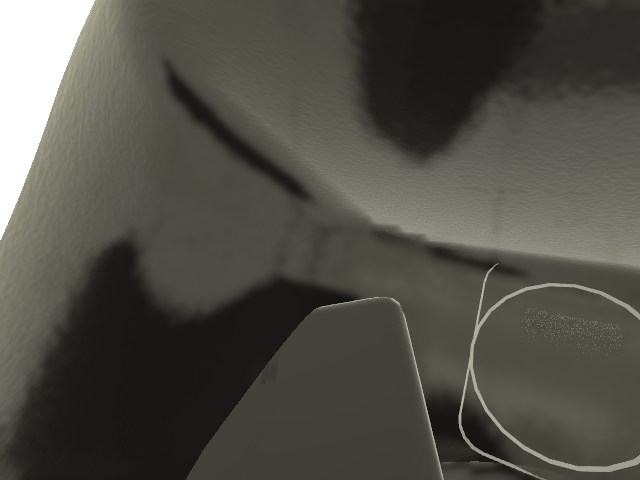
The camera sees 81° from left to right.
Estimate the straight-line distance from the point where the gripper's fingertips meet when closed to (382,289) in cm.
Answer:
9.6

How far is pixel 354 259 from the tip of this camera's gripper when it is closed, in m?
0.097

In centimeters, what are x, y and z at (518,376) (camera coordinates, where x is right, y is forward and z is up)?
(3.0, 5.5, -2.0)

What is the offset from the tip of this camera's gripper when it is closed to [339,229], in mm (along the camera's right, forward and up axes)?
(-6, -99, -3)

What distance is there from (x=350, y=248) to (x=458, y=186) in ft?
0.085

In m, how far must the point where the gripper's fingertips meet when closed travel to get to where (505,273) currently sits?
0.101

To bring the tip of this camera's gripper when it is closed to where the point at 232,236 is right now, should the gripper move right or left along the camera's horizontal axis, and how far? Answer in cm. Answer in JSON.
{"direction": "left", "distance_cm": 1.9}

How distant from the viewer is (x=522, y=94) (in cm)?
2.2

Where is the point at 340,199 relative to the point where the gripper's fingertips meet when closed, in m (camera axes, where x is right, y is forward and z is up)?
(-0.006, -0.106, 0.001)

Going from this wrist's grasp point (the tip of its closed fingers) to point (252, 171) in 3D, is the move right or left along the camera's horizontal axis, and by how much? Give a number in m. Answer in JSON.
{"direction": "left", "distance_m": 0.016}

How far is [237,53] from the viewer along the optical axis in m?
0.026

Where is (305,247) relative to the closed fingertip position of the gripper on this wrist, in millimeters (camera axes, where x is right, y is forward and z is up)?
(-11, -104, -6)

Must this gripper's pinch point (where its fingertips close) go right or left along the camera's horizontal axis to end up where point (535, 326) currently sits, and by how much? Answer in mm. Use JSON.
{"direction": "right", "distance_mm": 24}

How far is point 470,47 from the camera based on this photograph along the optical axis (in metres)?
0.020

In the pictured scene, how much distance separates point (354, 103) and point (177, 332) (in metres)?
0.028

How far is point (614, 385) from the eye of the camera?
5.0cm
